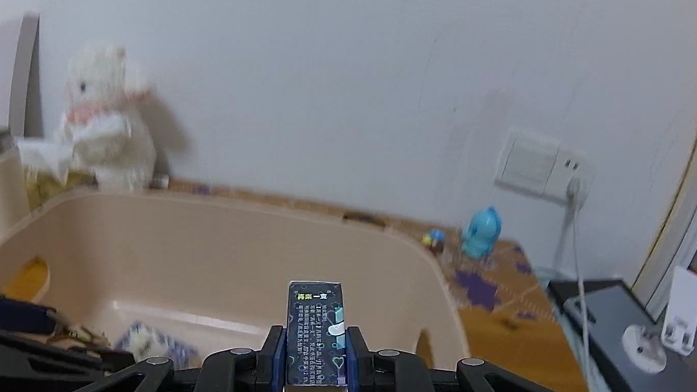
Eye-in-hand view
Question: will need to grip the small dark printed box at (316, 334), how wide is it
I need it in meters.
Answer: 0.020 m.

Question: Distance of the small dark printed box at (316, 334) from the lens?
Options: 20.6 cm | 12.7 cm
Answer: 12.7 cm

